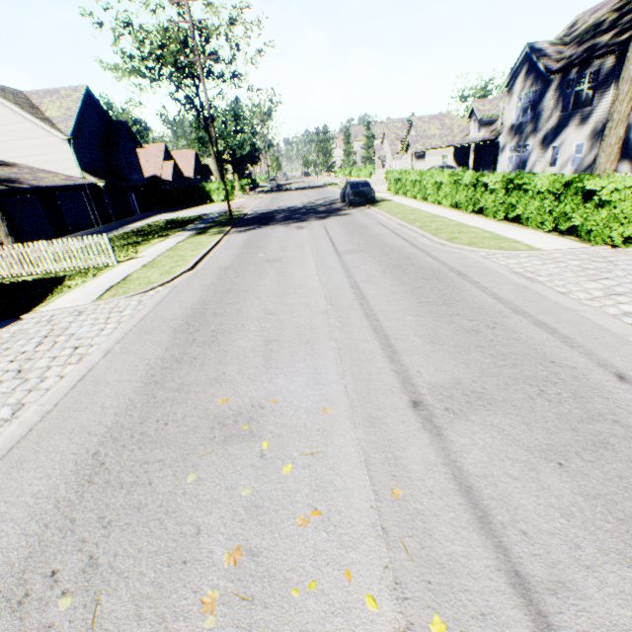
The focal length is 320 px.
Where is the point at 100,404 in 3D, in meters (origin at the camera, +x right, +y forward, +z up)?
(-3.20, 4.68, -1.31)

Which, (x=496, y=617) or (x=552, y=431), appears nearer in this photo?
(x=496, y=617)

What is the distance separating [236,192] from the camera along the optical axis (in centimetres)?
5984

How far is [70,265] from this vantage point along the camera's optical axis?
12.8m

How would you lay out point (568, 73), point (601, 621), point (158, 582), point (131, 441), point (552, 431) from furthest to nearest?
point (568, 73)
point (131, 441)
point (552, 431)
point (158, 582)
point (601, 621)

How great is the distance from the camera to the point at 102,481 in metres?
3.44

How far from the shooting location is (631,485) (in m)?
2.83

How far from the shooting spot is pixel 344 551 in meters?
2.59

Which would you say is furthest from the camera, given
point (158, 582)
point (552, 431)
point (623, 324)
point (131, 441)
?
point (623, 324)

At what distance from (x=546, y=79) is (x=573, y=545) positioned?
1188 inches

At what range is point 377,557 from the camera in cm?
253

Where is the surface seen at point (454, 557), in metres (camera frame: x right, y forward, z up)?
(1.08, 2.47, -1.89)

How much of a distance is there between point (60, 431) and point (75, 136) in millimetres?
32044

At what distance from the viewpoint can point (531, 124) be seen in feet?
78.1

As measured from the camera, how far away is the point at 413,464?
10.7ft

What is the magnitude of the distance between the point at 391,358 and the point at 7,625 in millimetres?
4673

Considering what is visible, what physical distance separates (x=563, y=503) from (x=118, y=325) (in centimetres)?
818

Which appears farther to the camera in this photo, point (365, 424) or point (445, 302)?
point (445, 302)

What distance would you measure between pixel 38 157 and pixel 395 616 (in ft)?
118

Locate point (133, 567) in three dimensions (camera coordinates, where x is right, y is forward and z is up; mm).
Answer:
(-1518, 2633, -2094)

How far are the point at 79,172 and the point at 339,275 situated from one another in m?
28.7

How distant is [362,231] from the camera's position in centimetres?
1432

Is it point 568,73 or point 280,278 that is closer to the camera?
point 280,278
